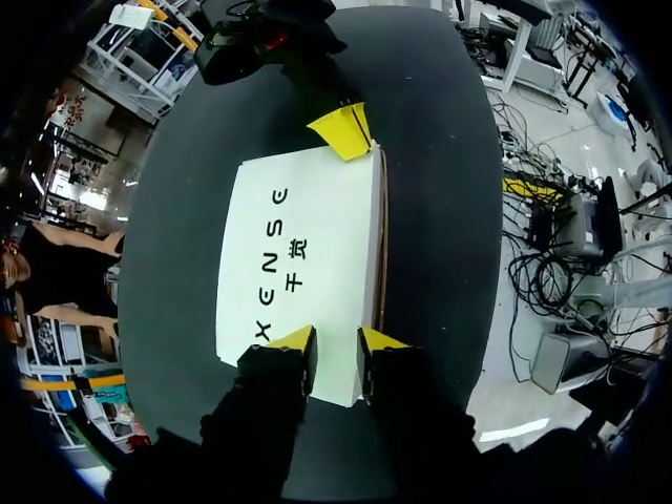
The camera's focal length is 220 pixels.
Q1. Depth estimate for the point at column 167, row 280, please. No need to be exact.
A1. 262 mm

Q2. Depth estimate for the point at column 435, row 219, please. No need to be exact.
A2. 180 mm

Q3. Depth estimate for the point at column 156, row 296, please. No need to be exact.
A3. 267 mm

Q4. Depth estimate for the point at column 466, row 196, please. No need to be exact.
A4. 175 mm

